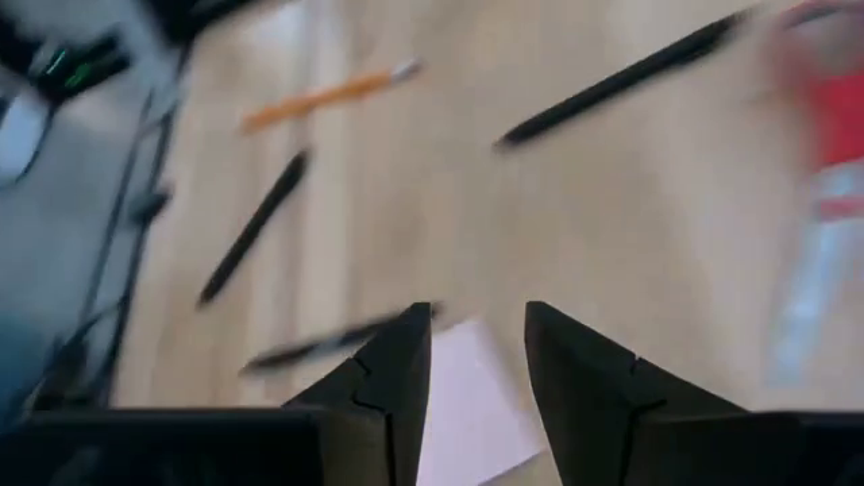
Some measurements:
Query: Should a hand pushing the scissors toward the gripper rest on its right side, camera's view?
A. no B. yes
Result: B
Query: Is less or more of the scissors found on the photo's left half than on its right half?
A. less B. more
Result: A
